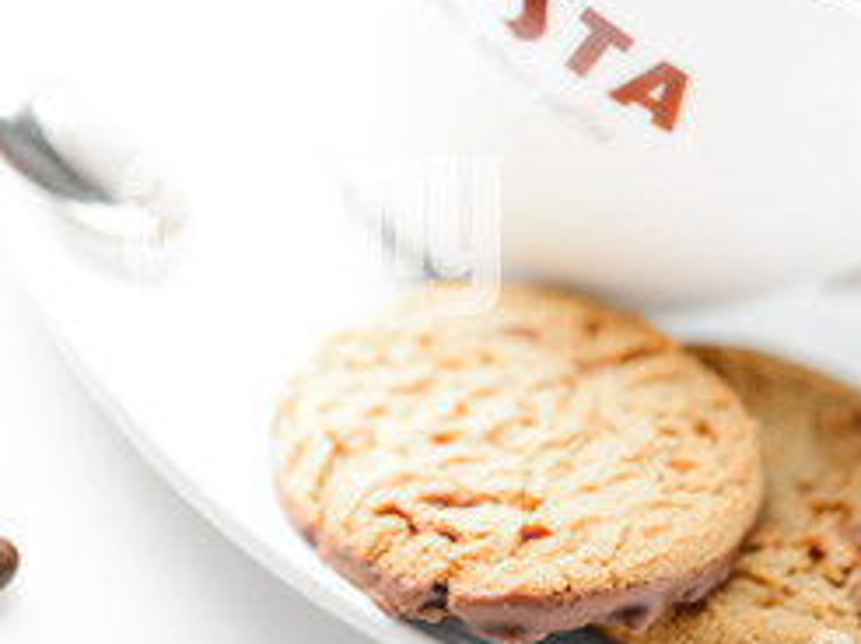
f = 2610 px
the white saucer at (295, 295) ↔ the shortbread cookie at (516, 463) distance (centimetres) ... 4.7
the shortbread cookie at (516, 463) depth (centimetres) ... 34.6
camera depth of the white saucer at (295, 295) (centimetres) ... 37.6
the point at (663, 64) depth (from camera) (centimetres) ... 32.8
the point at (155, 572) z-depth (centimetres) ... 36.7
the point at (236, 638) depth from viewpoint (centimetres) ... 36.7
